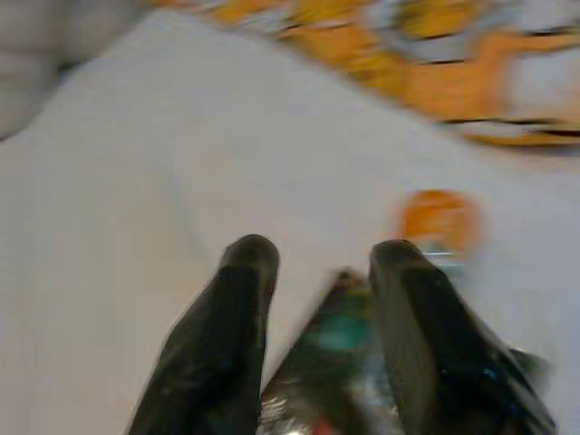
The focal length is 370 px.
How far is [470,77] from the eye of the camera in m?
0.394

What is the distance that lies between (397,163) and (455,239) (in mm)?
133

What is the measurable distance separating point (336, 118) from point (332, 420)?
0.324 m

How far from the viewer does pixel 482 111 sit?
14.15 inches

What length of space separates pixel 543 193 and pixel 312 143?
235 millimetres

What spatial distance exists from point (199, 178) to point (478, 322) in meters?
0.421

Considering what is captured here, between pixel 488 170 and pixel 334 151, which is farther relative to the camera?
pixel 334 151

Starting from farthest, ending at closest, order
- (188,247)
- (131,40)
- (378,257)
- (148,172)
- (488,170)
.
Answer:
(131,40) → (148,172) → (188,247) → (488,170) → (378,257)

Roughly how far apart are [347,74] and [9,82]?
0.760 metres

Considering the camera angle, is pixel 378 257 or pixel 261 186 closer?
pixel 378 257

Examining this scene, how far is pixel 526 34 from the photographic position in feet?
1.337

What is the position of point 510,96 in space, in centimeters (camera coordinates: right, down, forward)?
(21.5, -12.3, 35.5)

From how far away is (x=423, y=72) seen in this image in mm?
421

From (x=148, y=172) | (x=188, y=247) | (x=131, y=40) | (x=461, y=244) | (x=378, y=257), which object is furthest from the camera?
(x=131, y=40)

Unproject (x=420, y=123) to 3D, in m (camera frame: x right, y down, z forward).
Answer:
(0.137, -0.104, 0.387)

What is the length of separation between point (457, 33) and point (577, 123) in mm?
234

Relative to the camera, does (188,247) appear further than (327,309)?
Yes

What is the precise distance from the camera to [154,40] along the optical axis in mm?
815

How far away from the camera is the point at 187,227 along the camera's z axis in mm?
407

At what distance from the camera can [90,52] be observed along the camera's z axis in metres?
0.875

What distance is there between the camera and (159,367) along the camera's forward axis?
0.066 m

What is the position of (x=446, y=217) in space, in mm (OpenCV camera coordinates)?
(111, -3, 264)

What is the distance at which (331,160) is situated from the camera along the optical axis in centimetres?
40.0
